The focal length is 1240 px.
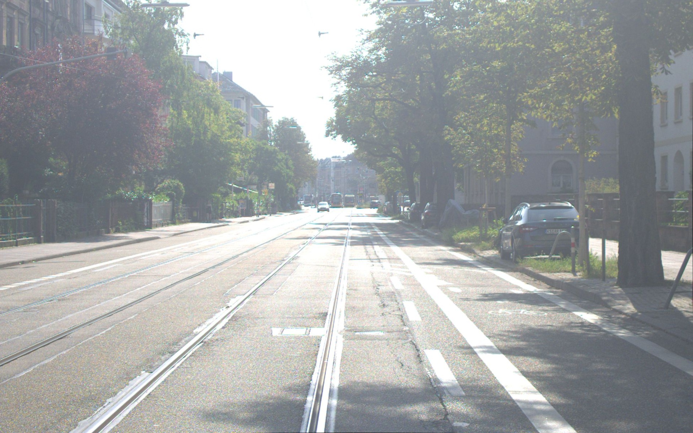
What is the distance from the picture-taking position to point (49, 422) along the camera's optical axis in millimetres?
9035

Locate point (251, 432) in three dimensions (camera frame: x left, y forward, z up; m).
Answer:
(0.64, 8.59, -1.52)

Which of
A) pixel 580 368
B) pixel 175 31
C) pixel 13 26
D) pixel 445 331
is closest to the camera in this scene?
pixel 580 368

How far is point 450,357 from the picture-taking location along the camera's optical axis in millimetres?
12945

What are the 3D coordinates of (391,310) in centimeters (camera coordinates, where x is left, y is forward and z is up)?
(-71, 1878, -148)

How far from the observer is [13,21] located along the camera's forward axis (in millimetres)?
61987

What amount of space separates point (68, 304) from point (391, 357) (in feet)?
28.9

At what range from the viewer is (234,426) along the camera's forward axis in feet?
28.6

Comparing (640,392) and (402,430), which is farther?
(640,392)

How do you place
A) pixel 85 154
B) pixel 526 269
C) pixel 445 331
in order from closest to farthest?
pixel 445 331 → pixel 526 269 → pixel 85 154

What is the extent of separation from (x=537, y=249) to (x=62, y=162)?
30055mm

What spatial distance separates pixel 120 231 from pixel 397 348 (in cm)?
4586

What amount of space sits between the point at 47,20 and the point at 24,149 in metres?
10.4

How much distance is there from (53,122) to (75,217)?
20.6ft

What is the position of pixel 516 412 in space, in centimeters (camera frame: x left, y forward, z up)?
(-132, 950, -153)

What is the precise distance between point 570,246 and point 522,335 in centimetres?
1442

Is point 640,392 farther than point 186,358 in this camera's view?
No

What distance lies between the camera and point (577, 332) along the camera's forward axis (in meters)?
15.4

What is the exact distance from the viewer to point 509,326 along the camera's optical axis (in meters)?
16.3

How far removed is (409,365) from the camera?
484 inches

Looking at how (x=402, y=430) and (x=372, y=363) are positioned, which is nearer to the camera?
(x=402, y=430)

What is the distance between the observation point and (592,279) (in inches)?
897

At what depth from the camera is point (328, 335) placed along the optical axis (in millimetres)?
15271
